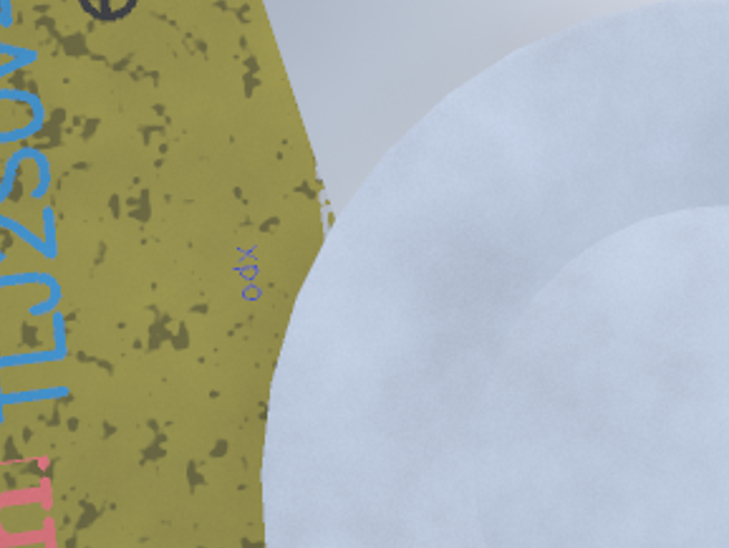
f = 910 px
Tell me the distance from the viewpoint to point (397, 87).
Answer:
27.3 centimetres
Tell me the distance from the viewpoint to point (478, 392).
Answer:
25.5 centimetres
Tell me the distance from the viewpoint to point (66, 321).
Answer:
27.0 centimetres
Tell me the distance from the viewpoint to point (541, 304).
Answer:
25.8 centimetres
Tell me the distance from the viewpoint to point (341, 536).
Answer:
24.0 centimetres
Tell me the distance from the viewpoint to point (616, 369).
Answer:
25.3 centimetres
